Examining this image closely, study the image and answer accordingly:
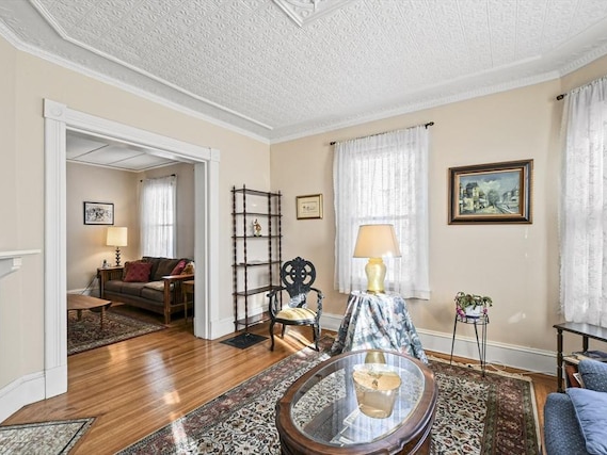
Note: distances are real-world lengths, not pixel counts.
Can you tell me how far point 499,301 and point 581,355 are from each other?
2.77 feet

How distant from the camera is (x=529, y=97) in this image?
9.59 feet

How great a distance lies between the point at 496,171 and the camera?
3.07 meters

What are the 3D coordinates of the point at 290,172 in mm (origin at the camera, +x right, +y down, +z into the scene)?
(-191, -812, 4540)

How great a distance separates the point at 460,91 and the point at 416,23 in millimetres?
1323

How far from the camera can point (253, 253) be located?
4410 mm

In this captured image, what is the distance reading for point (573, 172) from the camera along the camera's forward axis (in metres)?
2.63

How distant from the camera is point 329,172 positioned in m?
4.19

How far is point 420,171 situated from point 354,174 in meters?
0.80

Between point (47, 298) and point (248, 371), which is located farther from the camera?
point (248, 371)

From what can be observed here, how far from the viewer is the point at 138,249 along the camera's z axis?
672 cm

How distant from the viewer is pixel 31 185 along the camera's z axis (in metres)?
2.32

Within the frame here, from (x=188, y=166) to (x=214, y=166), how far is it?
2.36 m

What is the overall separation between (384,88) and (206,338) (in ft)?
11.4

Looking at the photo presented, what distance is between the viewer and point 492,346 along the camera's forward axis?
10.1 ft

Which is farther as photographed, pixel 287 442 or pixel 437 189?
pixel 437 189

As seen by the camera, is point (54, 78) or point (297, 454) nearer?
point (297, 454)

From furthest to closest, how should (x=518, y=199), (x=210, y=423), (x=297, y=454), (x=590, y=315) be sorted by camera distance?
(x=518, y=199) → (x=590, y=315) → (x=210, y=423) → (x=297, y=454)

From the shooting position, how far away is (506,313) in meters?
3.03

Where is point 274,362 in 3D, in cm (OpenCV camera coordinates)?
(-29, 135, 308)

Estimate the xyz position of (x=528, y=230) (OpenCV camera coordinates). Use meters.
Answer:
(2.08, 0.03, 2.92)

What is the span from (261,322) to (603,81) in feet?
14.2

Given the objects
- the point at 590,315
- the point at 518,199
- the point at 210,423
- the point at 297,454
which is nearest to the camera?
the point at 297,454
